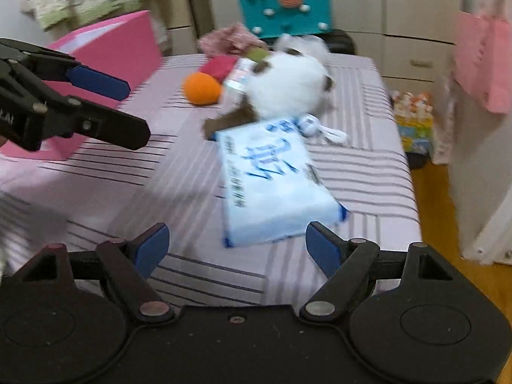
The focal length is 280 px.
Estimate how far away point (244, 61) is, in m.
0.33
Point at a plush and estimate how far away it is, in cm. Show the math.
Position in the image: (288, 84)
Opposite edges: (256, 62), (270, 118)
Span in the image = sqrt((270 - 256)^2 + (118 - 62)^2) = 58 px
Physical span: about 5.6 cm
Depth = focal length * physical span / span in the image = 280 * 5.6 / 58 = 27.0 cm
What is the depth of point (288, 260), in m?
0.17
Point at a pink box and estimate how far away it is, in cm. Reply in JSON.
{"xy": [118, 46], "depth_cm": 36.8}
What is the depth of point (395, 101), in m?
1.07
